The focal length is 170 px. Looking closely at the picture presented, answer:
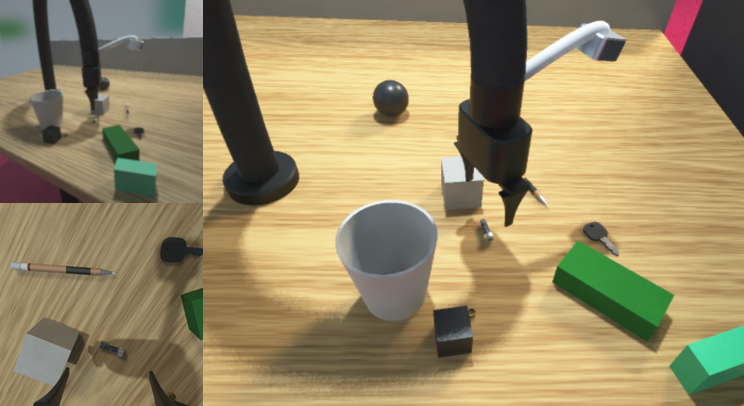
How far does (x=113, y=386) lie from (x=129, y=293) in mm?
133

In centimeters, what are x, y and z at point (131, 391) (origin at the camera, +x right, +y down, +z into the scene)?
(4.3, 12.1, 24.1)

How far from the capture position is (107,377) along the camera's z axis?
238 mm

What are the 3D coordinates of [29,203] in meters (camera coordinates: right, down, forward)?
(-0.076, -0.107, 0.186)

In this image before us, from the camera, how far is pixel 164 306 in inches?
8.15

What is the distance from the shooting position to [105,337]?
222mm

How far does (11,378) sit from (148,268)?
23.5 cm

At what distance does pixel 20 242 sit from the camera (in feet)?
0.646

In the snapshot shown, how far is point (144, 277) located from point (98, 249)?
0.202 feet

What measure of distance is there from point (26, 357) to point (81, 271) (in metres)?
0.106

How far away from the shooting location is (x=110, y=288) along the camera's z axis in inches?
8.06

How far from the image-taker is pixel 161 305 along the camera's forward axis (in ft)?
0.679

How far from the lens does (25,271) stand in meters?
0.205

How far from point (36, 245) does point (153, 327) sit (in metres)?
0.169

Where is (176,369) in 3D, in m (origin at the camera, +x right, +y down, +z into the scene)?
(0.101, 0.088, 0.229)

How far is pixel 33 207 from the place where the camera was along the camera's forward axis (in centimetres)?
18.7

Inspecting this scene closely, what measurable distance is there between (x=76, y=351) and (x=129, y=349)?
2.77 inches

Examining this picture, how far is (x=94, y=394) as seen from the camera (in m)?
0.246
